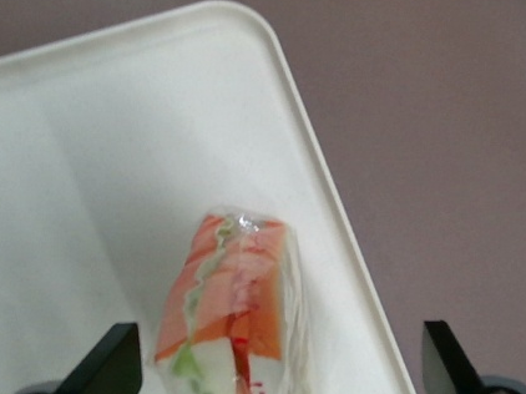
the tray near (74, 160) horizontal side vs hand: left
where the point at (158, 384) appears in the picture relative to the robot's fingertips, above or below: below
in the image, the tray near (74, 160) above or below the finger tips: above
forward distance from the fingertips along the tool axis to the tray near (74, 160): 0.10m
